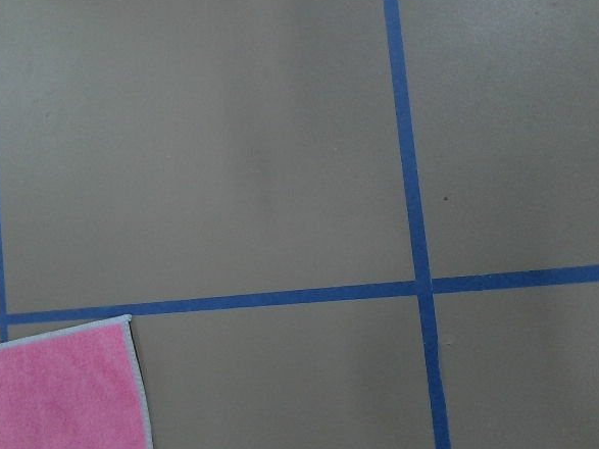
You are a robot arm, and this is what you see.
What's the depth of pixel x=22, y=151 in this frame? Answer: 44.9cm.
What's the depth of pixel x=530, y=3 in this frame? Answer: 30.5cm.
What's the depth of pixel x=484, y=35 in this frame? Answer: 31.4cm.
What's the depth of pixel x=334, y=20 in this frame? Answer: 35.0cm.
